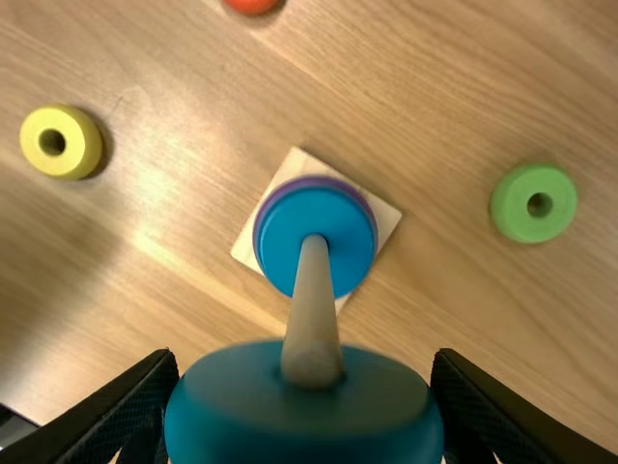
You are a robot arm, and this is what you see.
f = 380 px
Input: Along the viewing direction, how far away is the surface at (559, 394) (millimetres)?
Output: 289mm
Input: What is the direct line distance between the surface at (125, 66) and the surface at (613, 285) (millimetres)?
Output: 378mm
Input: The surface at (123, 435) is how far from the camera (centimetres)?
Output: 6.9cm
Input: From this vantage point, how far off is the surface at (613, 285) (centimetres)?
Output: 27.1cm
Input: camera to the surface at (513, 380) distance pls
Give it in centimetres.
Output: 28.7cm
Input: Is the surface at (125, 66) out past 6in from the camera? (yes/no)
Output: Yes
